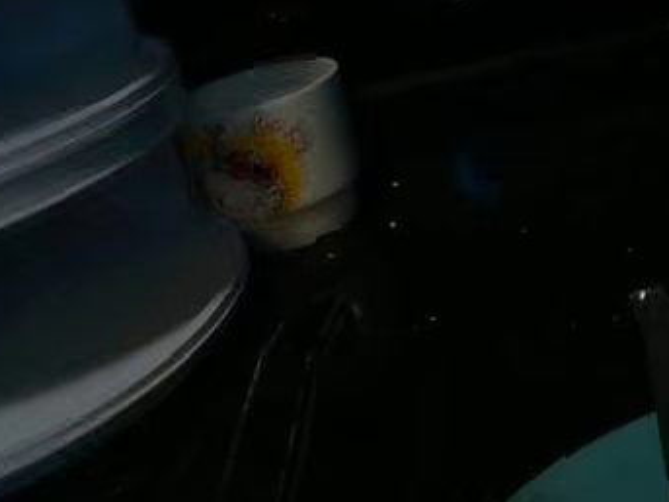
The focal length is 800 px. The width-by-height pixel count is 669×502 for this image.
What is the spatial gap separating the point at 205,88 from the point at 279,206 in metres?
0.079

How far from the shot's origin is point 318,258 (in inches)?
15.60

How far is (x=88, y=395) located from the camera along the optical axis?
31.3 centimetres

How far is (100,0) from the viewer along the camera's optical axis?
34.9cm

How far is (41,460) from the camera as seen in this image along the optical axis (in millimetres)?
297

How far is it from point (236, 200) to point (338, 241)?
0.177 ft

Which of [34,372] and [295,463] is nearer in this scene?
[295,463]

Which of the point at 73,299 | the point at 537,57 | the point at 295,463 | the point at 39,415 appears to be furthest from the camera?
the point at 537,57

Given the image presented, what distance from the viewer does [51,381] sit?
1.067ft

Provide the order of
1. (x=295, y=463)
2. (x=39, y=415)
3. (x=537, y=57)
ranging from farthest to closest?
1. (x=537, y=57)
2. (x=39, y=415)
3. (x=295, y=463)

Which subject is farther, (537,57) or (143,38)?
(537,57)

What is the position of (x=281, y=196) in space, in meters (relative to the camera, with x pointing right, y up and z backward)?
(-0.025, 0.027, -0.401)

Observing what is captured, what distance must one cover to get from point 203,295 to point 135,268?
50 millimetres

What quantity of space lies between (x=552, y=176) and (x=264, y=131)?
154 millimetres

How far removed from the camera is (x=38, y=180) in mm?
280

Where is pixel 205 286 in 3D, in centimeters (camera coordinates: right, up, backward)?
(-5.5, -1.5, -36.3)

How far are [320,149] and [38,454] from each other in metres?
0.184

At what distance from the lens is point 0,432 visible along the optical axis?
304 mm

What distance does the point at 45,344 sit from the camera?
13.69 inches

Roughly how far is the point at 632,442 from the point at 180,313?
0.200 m

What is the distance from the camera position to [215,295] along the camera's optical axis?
0.355 meters

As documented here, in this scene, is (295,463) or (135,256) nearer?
(295,463)

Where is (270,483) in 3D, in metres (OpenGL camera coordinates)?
(-0.005, -0.020, -0.074)
